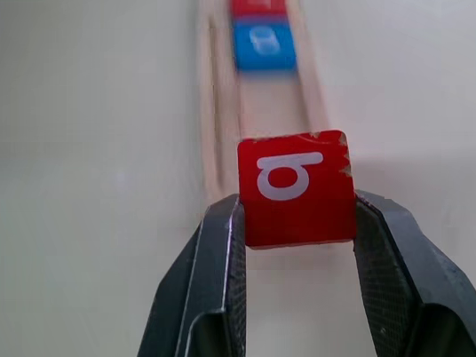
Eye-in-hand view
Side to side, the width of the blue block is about 0.029 m.
